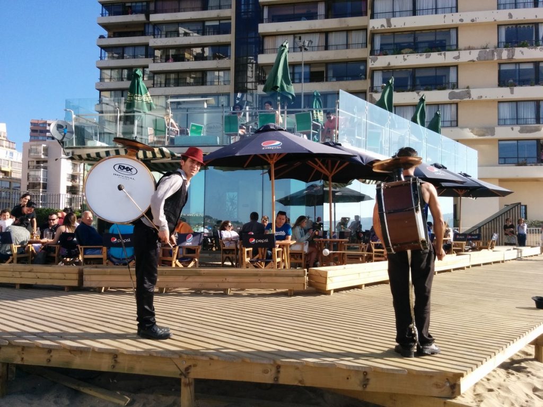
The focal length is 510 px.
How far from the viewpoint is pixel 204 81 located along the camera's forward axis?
47.9 meters

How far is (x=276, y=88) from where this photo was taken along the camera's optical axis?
52.2 feet

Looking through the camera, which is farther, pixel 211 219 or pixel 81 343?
pixel 211 219

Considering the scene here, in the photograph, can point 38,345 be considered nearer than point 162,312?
Yes

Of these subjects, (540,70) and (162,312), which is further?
(540,70)

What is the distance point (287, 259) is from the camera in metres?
8.57

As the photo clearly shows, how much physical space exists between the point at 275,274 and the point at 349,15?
39167 mm

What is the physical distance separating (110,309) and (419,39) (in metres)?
37.4

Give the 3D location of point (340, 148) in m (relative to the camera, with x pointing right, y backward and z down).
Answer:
(1.30, -9.61, -1.05)

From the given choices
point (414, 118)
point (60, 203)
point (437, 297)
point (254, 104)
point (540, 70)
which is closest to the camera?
point (437, 297)

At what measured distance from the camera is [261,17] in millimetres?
44031

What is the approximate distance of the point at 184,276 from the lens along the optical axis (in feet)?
23.5

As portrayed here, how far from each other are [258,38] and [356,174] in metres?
36.4

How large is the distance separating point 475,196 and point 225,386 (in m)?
13.8

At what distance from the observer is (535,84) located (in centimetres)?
3644

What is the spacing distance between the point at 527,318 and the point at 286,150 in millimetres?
4123

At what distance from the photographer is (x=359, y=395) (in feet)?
13.4

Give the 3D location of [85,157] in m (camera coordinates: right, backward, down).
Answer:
(-5.42, -14.77, -1.34)

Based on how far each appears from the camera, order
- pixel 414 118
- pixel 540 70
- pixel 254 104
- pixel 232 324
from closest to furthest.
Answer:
pixel 232 324 → pixel 254 104 → pixel 414 118 → pixel 540 70

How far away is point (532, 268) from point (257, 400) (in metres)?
11.0

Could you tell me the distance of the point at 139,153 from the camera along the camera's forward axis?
12.1 metres

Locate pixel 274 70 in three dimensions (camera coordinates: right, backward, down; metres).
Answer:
(0.09, -16.09, -4.23)

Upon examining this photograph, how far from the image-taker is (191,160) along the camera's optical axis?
4660 millimetres
